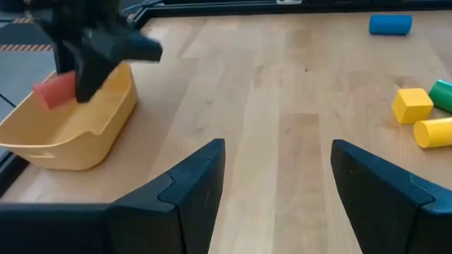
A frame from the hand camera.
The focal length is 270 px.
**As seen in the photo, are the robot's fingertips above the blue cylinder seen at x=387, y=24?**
No

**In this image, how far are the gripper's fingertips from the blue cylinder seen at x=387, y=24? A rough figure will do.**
About 17 inches

